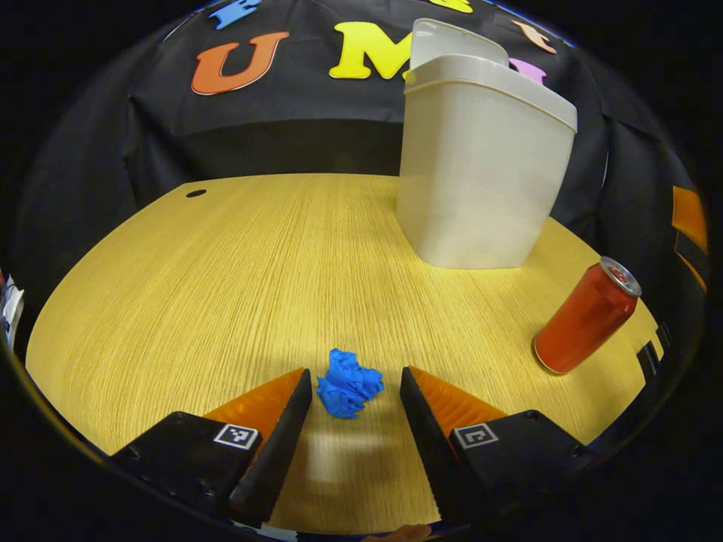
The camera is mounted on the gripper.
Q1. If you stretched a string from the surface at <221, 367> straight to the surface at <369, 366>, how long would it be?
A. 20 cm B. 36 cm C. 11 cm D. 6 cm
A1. C

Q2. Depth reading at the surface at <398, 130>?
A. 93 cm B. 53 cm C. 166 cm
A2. B

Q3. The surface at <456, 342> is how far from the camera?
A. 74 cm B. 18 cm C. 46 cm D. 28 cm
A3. B

